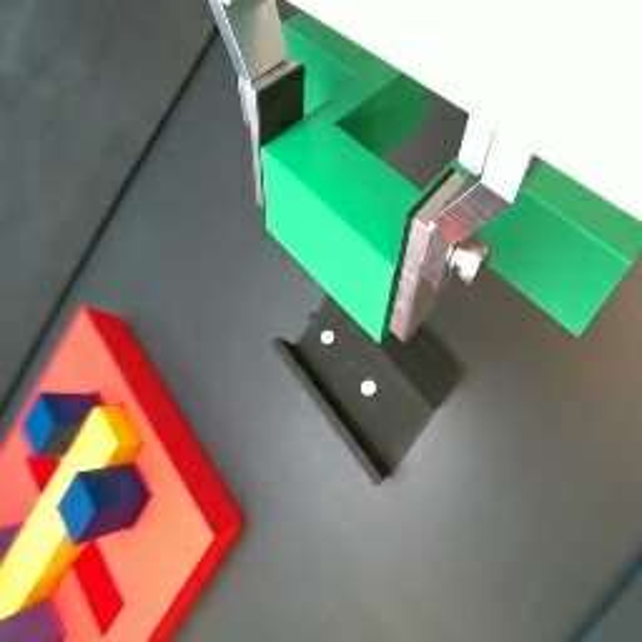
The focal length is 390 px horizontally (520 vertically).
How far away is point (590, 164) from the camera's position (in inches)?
2.44

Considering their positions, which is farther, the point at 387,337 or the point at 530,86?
the point at 387,337

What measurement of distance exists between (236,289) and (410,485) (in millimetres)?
219

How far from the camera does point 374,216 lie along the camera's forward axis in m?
0.13

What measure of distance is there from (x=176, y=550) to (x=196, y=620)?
8.3 cm

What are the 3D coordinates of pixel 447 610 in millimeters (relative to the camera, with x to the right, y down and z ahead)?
(104, 168, 303)

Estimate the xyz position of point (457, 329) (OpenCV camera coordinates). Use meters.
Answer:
(0.120, 0.004, 0.327)

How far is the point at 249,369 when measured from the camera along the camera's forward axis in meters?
0.39

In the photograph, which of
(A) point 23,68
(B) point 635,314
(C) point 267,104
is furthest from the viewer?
(A) point 23,68

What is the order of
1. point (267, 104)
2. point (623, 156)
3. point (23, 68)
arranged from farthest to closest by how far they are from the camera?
point (23, 68)
point (267, 104)
point (623, 156)

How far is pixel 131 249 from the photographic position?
1.519 ft

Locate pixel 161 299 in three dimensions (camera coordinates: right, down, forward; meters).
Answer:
(-0.170, -0.020, 0.438)

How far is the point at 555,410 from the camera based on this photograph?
29.5cm

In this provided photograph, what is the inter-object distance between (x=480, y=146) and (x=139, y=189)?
460mm

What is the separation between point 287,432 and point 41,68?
0.39 meters

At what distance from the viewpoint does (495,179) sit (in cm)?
9.4

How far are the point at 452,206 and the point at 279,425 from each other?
0.29 metres

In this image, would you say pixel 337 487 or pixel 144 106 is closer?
pixel 337 487

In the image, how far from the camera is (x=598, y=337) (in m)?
0.29

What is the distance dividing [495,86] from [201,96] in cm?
45.2

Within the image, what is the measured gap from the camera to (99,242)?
484 mm

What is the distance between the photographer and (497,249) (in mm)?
160

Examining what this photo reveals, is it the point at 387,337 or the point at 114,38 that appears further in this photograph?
the point at 114,38
